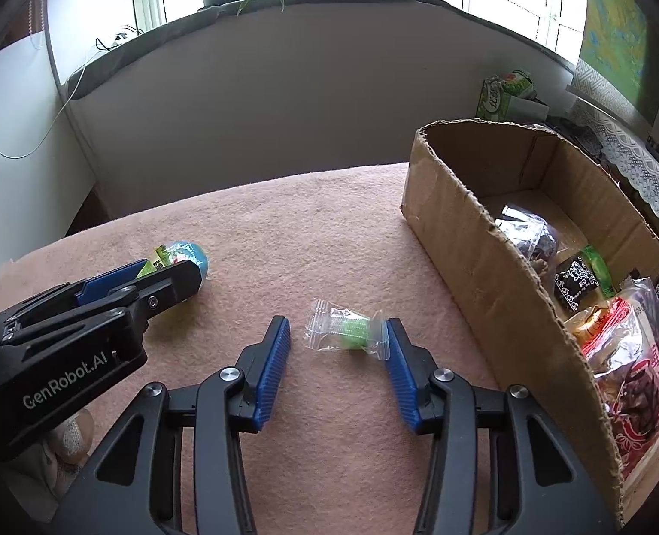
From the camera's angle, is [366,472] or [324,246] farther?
[324,246]

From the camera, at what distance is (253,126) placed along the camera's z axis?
53.2 centimetres

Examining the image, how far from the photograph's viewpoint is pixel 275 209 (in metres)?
0.177

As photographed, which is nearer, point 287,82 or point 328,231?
point 328,231

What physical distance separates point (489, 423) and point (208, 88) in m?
0.645

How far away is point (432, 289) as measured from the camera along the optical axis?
0.447 ft

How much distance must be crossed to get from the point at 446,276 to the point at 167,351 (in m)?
0.155

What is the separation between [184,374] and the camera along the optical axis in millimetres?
112

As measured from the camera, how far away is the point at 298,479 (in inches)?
3.32

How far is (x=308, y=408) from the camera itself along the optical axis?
10.4 cm

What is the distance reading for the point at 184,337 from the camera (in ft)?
0.406

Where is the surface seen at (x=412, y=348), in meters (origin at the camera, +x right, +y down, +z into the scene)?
(0.032, 0.032, 0.096)

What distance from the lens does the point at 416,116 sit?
0.589 m

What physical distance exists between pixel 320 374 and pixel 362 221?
99mm

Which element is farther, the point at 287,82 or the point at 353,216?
the point at 287,82

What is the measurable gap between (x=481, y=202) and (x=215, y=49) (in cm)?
55.6

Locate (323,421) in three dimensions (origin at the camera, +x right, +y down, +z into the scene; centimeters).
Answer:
(-0.3, 6.7, 10.0)

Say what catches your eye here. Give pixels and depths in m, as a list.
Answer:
- small candy [347,330]: 0.110 m
- cardboard box [482,261]: 0.090 m
